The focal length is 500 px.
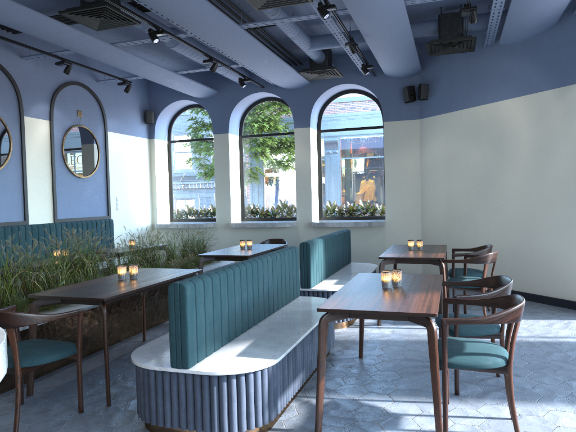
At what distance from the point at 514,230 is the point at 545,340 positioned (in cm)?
224

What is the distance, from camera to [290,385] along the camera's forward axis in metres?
3.34

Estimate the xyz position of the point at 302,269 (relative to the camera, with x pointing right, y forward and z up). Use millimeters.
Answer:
(160, 5354, -577)

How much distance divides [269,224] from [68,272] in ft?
13.9

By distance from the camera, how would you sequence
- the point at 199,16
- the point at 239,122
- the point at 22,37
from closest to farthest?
the point at 199,16
the point at 22,37
the point at 239,122

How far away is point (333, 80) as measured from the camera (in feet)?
28.6

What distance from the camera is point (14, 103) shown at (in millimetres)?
6866

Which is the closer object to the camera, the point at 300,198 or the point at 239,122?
the point at 300,198

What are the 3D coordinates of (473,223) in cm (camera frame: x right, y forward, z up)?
(273, 733, -11)

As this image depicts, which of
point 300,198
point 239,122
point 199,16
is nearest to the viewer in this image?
point 199,16

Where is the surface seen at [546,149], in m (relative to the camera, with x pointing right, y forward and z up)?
(3.23, 6.24, 0.83)

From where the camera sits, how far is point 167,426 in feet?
9.69

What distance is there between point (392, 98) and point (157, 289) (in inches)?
200

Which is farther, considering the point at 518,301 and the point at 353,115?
the point at 353,115

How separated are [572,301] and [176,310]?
5.14 metres

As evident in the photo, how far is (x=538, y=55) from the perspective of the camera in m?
6.30

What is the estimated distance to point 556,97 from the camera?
6102mm

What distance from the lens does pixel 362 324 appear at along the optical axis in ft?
14.3

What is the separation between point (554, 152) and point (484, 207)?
1.29 metres

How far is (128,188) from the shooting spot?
9.25 m

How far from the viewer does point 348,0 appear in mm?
5067

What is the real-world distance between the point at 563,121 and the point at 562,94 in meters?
0.32

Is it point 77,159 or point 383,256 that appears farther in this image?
point 77,159
